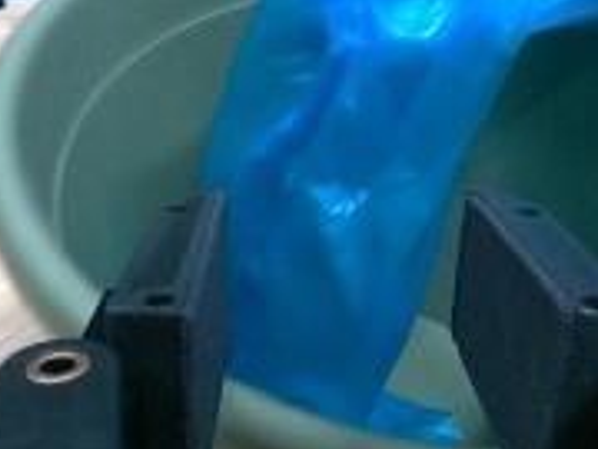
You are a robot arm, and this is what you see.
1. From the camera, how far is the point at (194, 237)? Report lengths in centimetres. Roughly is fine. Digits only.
9
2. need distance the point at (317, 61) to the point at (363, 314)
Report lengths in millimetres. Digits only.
50
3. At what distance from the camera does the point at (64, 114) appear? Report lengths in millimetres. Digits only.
192
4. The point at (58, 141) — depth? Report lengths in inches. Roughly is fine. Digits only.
7
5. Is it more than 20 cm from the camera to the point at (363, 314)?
Nope
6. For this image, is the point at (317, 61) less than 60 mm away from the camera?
Nope
